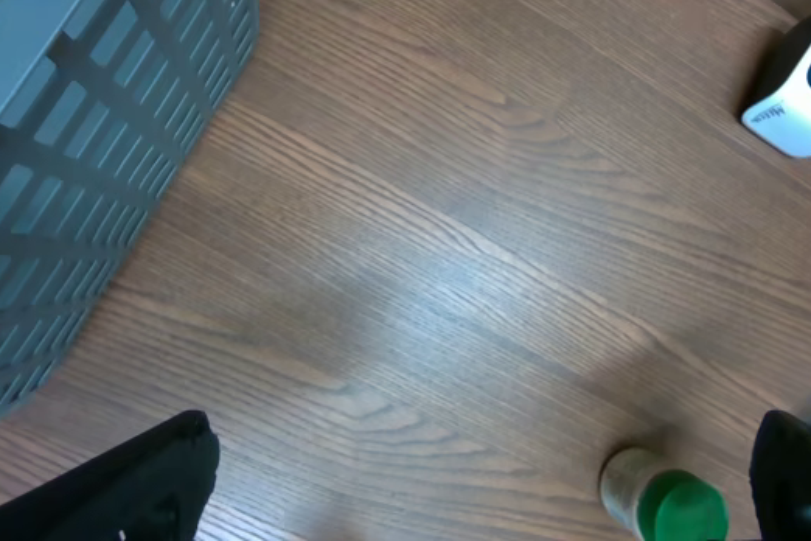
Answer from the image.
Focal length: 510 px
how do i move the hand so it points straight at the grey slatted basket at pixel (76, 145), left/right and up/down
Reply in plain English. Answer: 0.157 m to the left and 0.025 m up to line up with the grey slatted basket.
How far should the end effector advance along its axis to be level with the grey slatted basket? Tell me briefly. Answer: Approx. 0.134 m.
